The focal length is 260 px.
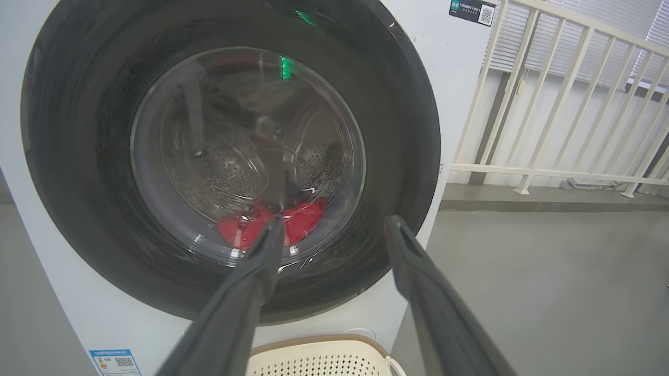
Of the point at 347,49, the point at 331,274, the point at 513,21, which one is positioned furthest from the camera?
the point at 513,21

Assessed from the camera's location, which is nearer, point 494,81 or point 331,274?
point 331,274

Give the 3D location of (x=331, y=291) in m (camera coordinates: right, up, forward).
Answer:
(-0.006, -0.147, 0.412)

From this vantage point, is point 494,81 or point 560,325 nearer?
point 560,325

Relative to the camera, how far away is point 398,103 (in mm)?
316

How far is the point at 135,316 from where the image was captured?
42.8 centimetres

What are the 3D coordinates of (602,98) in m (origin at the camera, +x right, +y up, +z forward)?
(1.533, 0.586, 1.373)

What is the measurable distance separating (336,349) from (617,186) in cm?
239.1

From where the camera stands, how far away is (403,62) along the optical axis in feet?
0.943

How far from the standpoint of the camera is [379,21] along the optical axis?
0.868 ft

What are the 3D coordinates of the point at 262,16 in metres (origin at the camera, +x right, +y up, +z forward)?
(-0.077, 0.197, 0.267)

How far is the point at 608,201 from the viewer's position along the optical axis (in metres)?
1.607

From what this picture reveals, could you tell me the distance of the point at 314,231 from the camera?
1.431 feet

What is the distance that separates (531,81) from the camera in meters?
1.317

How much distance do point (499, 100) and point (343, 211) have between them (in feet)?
4.649

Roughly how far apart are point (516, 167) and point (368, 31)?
5.446 feet

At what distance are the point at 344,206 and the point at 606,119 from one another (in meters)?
1.972

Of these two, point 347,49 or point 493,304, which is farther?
point 493,304

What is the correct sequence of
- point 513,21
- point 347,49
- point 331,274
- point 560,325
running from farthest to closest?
point 513,21, point 560,325, point 331,274, point 347,49

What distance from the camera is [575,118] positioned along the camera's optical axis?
1405mm

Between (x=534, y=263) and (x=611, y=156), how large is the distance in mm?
1105

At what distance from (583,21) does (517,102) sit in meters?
0.436

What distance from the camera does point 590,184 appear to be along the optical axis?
5.467 ft
